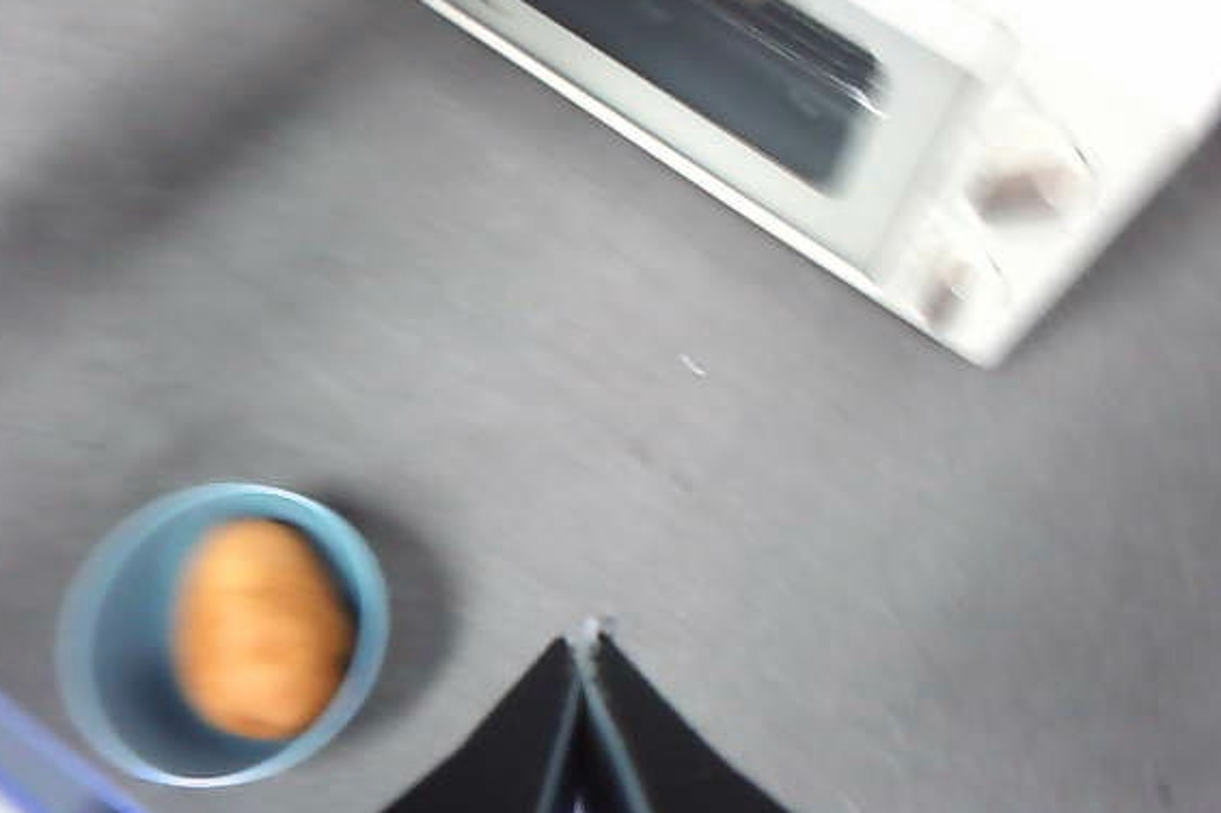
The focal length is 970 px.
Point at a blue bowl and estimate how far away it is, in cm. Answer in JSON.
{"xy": [124, 699], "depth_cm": 39.2}
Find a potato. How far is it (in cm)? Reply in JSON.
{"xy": [262, 624], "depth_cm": 38.2}
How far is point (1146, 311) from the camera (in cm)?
49.8
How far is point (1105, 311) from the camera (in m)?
0.50
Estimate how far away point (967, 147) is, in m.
0.36
